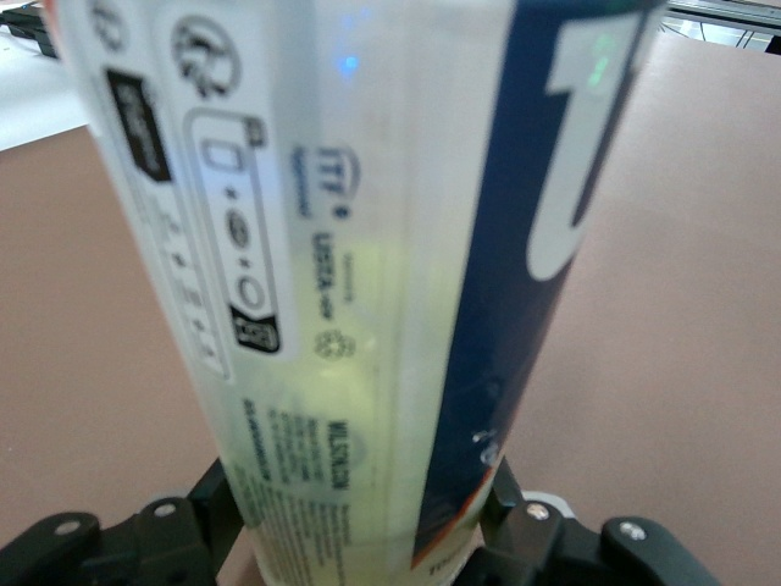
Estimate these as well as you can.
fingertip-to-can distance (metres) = 0.133
